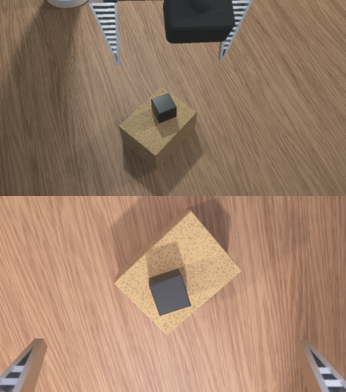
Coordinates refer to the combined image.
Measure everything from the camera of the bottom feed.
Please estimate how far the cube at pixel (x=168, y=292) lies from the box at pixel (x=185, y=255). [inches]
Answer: 1.5
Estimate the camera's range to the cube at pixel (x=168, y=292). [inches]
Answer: 8.7
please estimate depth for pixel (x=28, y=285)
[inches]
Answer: 11.2
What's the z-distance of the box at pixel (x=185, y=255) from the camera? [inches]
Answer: 9.4
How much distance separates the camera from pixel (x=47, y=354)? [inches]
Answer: 12.0
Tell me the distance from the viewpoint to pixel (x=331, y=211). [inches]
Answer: 11.3
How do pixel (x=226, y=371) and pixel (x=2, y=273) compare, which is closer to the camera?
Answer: pixel (x=2, y=273)
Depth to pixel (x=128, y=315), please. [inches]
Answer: 11.8
